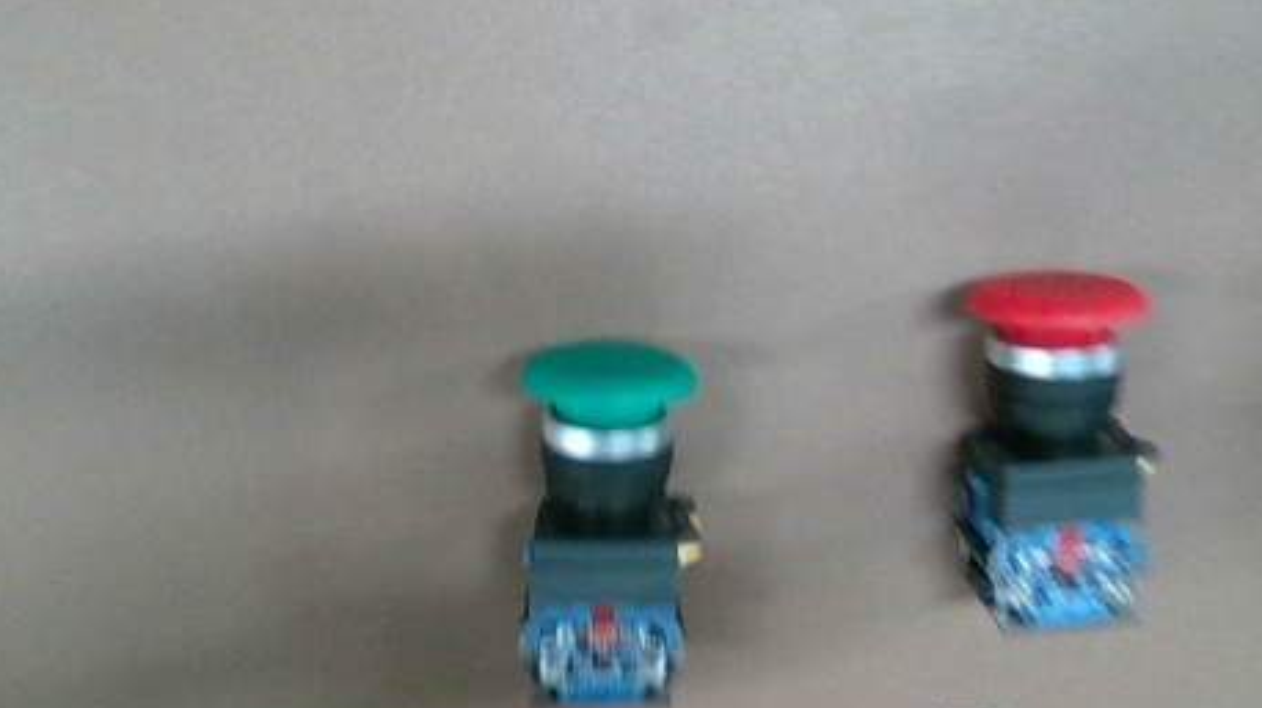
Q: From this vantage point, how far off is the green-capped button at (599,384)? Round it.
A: 9 in
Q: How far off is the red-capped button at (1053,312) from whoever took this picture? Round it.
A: 9 in
